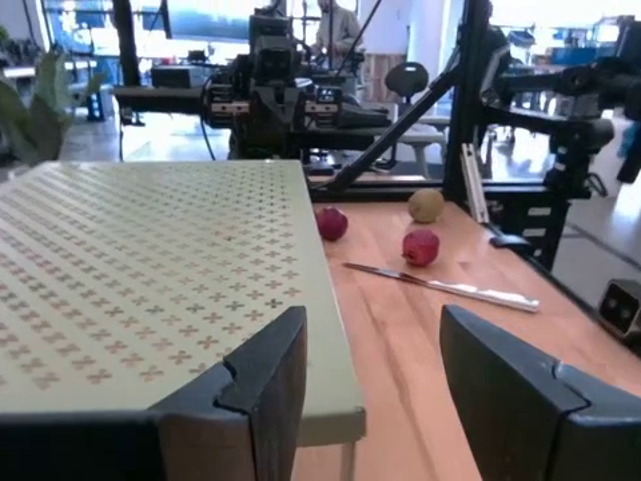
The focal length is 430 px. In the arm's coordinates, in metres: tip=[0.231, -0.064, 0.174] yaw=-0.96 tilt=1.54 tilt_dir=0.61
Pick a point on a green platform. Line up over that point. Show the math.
Green platform: at (100, 281)
Going straight down, the gripper lands at: (365, 431)
Offset right in the picture ≈ -0.116 m
Offset up in the picture ≈ 0.081 m
Picture right, in the arm's axes = (cos(yaw), sin(yaw)) = (cos(-0.96), sin(-0.96)) = (0.574, -0.819)
Picture up, in the arm's axes = (-sin(yaw), cos(yaw)) = (0.819, 0.574)
Move = offset right * picture right + offset up * picture up = -0.116 * (0.574, -0.819) + 0.081 * (0.819, 0.574) = (0.000, 0.141) m
Target = tip + move = (0.231, -0.064) + (0.000, 0.141) = (0.231, 0.077) m
Distance to move = sqrt(0.000^2 + 0.141^2) = 0.141 m
Lined up before moving (within 0.02 m)? 0.141 >= 0.02, so no
